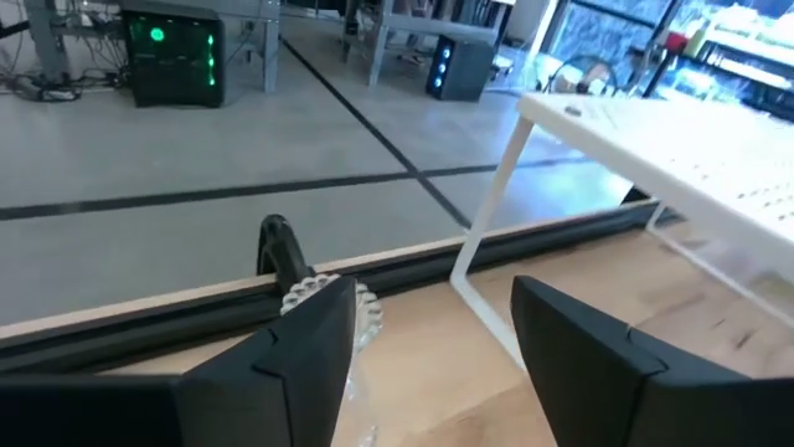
What is the two-direction offset between the gripper axis and the white perforated rack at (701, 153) in inches? Answer: 6.0 inches to the right; 0.8 inches up
How deep is the white perforated rack relative to the fingertips, in the gripper's pointing direction in inches? Answer: 4.6 inches
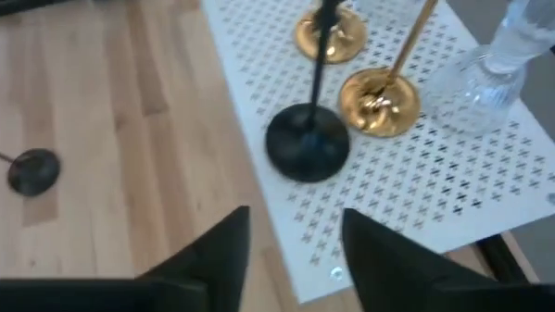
What is the two-direction offset between the gripper axis and the gold holder at (380, 98) in inches? Answer: 3.0 inches to the right; 1.0 inches up
How deep is the gold holder at (380, 98) relative to the fingertips, in the gripper's pointing direction in inches? Answer: 5.7 inches
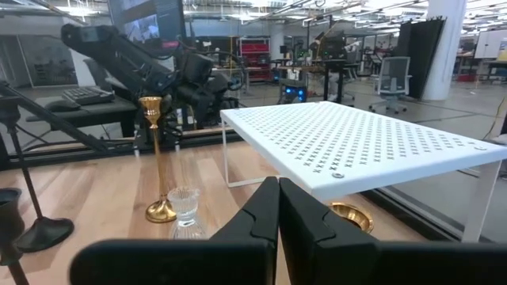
What is the two-direction offset between the gripper axis and the gold holder at (161, 214) in inches? Answer: 6.3 inches to the left; 7.6 inches down
How deep is the gold holder at (161, 214) relative to the fingertips, in the gripper's pointing direction in inches? Answer: 9.9 inches
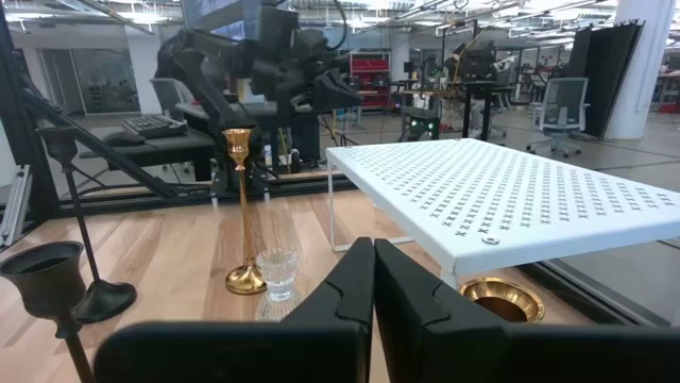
What is the two-direction offset between the gripper axis and the gold candle holder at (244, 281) in inches? Answer: 5.1 inches to the left; 7.6 inches down
How deep is the gold candle holder relative to the fingertips, in the gripper's pointing direction in inches? Answer: 10.4 inches
